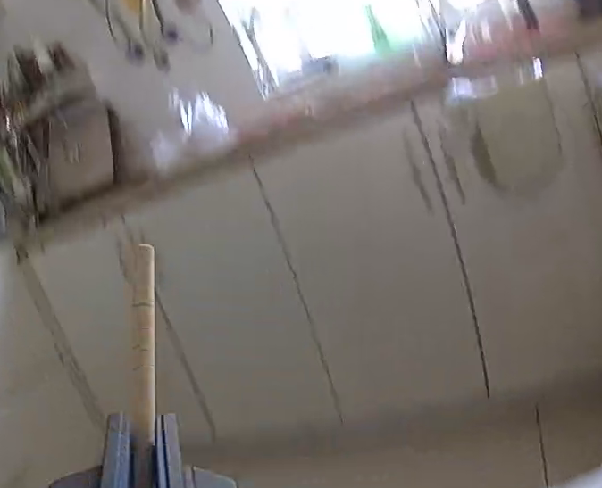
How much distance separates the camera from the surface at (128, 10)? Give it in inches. 66.8 inches.
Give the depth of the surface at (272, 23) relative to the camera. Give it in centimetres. 166.3 centimetres.
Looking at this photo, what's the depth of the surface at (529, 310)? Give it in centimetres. 112.7 centimetres.
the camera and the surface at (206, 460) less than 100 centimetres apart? No.
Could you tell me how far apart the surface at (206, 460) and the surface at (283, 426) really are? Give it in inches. 11.0 inches.
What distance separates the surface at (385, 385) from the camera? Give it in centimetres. 127.3 centimetres.
